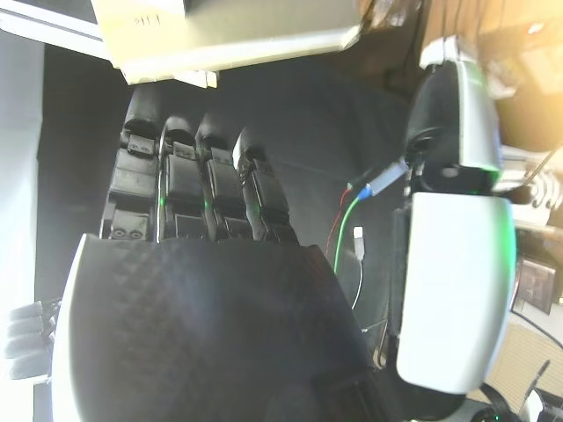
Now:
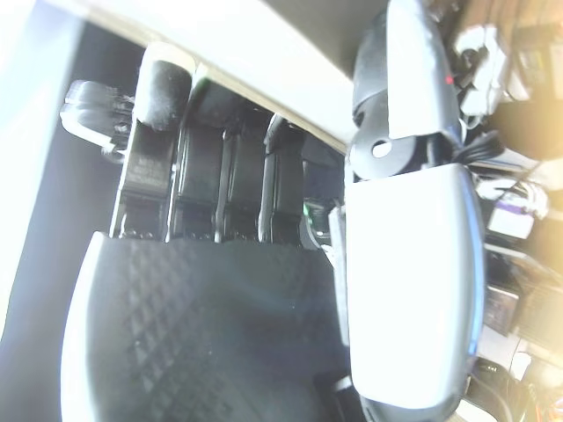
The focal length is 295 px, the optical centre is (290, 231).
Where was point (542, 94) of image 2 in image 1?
[527, 92]
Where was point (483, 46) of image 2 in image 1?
[448, 57]
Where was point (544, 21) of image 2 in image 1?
[509, 24]
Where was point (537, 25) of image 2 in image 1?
[503, 29]
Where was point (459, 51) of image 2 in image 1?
[424, 64]
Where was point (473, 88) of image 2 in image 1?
hidden
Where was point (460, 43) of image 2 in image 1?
[423, 56]
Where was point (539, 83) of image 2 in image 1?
[521, 84]
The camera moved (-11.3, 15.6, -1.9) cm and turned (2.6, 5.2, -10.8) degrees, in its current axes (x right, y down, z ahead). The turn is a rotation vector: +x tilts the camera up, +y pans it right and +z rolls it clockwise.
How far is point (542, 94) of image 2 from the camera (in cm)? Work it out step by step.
Same point in image 1: (527, 92)
Lens distortion: too large to triangulate
Estimated depth ≈ 67.8 cm
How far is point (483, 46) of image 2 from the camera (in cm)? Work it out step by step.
Same point in image 1: (448, 57)
Lens distortion: too large to triangulate
Estimated depth ≈ 64.1 cm
